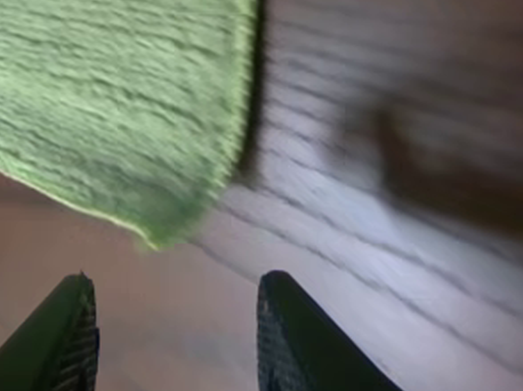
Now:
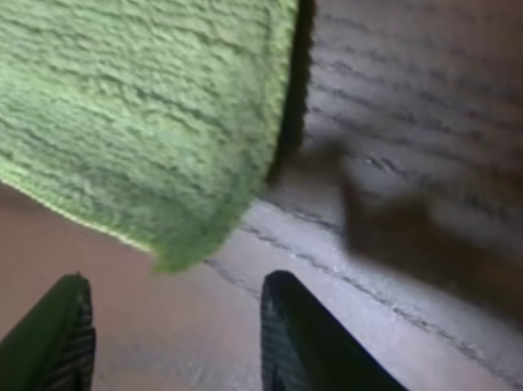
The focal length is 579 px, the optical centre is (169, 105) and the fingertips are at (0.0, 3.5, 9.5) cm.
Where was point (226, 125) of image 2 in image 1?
[200, 118]
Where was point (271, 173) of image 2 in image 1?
[240, 158]
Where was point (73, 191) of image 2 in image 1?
[73, 182]
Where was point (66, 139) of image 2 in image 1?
[66, 137]
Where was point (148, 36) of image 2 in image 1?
[132, 43]
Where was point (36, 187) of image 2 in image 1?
[40, 181]
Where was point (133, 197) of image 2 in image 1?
[124, 185]
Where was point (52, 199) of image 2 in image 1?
[54, 191]
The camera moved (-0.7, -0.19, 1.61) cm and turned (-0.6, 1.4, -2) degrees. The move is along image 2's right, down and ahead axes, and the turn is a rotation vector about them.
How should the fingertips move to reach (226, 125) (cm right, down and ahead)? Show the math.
Same point in image 1: (200, 118)
Lens distortion: small
Without the rotation = (200, 118) rotated by (0.6, -1.4, 2) degrees = (185, 113)
Parallax in x = 185 − 226 = -41 px
Pixels from centre = 185 − 169 = 16 px
Depth = (focal length × move right − pixels from centre × move ahead) / parallax = (579 × (-0.7) − 16 × 1.61) / (-41) = (-405.3 − 25.76) / (-41) = -431.06 / (-41) = 10.5 cm
Right of the camera = (x − centre x) × depth / focal length = (226 − 169) × 10.5 / 579 = 1.0 cm
Down from the camera = (y − centre y) × depth / focal length = (125 − 105) × 10.5 / 579 = 0.4 cm
From the fingertips = (right, down, depth) − fingertips = (1.0, 0.4, 10.5) − (0.0, 3.5, 9.5) = (1.0, -3.1, 1.0) cm
Between the fingers? no
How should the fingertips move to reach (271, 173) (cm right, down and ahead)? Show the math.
Same point in image 1: (240, 158)
Lens distortion: small
Without the rotation = (240, 158) rotated by (0.6, -1.4, 2) degrees = (224, 154)
Parallax in x = 224 − 271 = -47 px
Pixels from centre = 224 − 169 = 55 px
Depth = (focal length × move right − pixels from centre × move ahead) / parallax = (579 × (-0.7) − 55 × 1.61) / (-47) = (-405.3 − 88.55) / (-47) = -493.85 / (-47) = 10.5 cm
Right of the camera = (x − centre x) × depth / focal length = (271 − 169) × 10.5 / 579 = 1.8 cm
Down from the camera = (y − centre y) × depth / focal length = (173 − 105) × 10.5 / 579 = 1.2 cm
From the fingertips = (right, down, depth) − fingertips = (1.8, 1.2, 10.5) − (0.0, 3.5, 9.5) = (1.8, -2.3, 1.0) cm
Between the fingers? no
